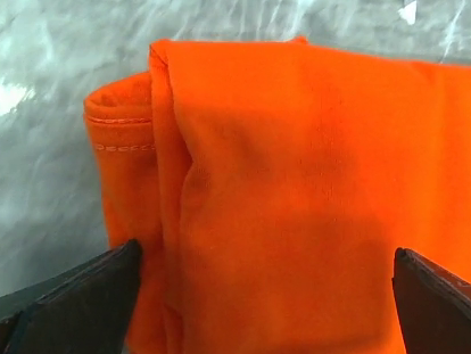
gap fingertips the orange cloth at x=269, y=171 = 2.9 centimetres
